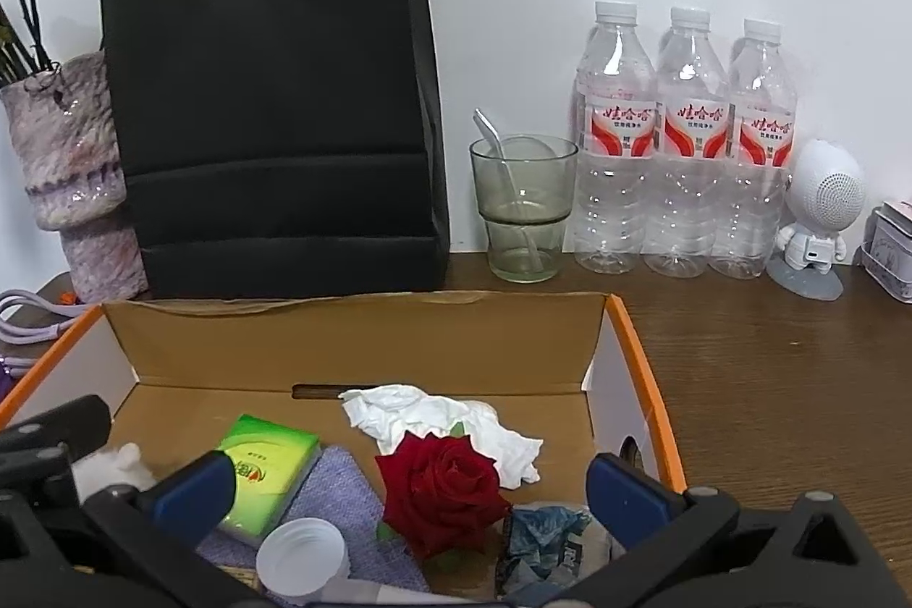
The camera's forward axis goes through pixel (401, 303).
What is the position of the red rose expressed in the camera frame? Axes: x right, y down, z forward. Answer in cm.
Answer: (1.4, 7.4, 22.3)
